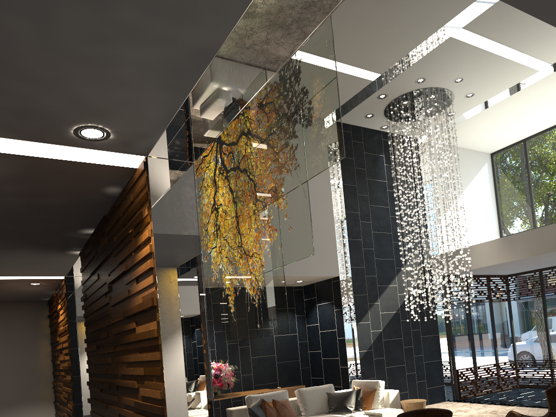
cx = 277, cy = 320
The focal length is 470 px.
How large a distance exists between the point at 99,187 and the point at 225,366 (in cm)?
561

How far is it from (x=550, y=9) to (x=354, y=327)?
746 centimetres

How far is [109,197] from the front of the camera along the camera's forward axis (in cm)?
356

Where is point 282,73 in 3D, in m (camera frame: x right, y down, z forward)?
(0.04, -1.99, 3.77)

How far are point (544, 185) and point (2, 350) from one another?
12.0 metres

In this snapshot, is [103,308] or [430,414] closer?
[430,414]

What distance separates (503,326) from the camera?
11540 mm

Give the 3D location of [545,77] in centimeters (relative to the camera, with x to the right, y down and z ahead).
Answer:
(483, -438, 844)

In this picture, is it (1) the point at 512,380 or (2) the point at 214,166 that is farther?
(1) the point at 512,380

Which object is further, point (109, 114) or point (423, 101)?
point (423, 101)

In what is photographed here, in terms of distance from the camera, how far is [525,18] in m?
6.75

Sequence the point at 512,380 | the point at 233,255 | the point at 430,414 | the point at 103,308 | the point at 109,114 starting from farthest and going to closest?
1. the point at 512,380
2. the point at 233,255
3. the point at 103,308
4. the point at 430,414
5. the point at 109,114

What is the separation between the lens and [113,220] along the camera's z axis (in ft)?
12.0

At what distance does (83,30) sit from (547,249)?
8.83m

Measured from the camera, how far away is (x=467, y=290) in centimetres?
1091

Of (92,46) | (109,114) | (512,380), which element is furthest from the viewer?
(512,380)

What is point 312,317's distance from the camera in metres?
9.95

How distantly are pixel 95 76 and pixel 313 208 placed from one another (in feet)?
23.4

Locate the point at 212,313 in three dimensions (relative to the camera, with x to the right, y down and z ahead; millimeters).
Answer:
(-1269, -154, 9082)

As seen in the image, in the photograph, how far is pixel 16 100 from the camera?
2.16m

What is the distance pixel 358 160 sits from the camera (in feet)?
31.5

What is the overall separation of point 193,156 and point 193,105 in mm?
612

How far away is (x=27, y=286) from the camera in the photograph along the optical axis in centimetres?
719
